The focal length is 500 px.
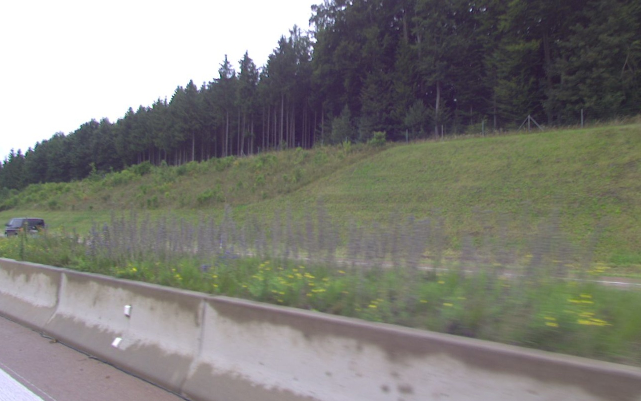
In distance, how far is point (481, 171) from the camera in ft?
129

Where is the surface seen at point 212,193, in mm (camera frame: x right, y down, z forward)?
(-13802, -808, 65137)

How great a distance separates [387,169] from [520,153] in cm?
1335

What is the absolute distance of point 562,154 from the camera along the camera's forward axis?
121ft

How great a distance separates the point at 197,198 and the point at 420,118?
92.8 feet

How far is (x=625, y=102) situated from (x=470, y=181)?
2319 centimetres

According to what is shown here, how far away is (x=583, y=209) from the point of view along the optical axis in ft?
90.2

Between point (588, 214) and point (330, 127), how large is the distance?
53.5 metres

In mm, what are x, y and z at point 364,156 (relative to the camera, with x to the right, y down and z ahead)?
(5087, -4863, 56312)

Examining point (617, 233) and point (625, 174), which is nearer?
point (617, 233)

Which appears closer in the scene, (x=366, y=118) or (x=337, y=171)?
(x=337, y=171)

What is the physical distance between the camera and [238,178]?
2680 inches

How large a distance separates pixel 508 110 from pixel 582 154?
21771 millimetres

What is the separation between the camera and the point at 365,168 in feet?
172

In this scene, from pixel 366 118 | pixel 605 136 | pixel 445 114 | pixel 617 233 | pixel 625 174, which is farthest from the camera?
pixel 366 118

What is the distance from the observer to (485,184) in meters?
36.5

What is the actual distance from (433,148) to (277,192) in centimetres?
1707

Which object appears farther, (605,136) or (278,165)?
(278,165)

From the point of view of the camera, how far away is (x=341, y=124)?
72.5 meters

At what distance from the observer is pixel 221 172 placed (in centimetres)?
7776

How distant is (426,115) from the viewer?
5950cm

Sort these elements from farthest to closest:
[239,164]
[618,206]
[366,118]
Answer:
[239,164]
[366,118]
[618,206]

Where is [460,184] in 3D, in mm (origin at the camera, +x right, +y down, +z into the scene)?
(10981, -1204, 38064)
